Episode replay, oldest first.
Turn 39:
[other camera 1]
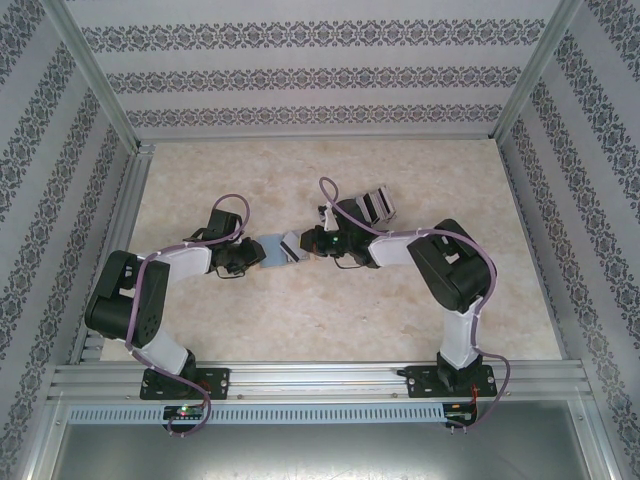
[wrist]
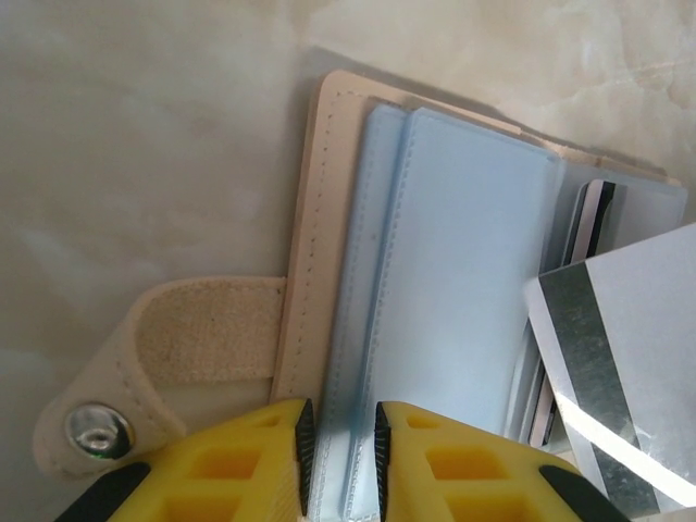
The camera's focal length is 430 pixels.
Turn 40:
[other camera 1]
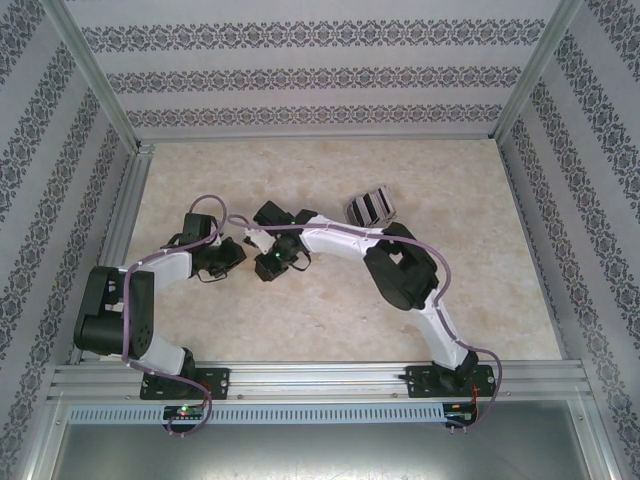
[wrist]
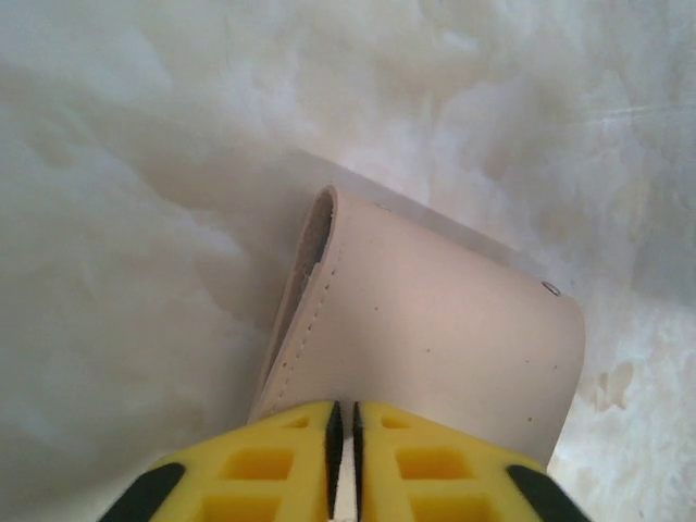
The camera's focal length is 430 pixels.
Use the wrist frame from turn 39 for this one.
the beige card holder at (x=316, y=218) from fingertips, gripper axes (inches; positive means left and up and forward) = [0.2, 1.7, 0.5]
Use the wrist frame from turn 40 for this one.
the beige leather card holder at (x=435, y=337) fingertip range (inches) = 1.1
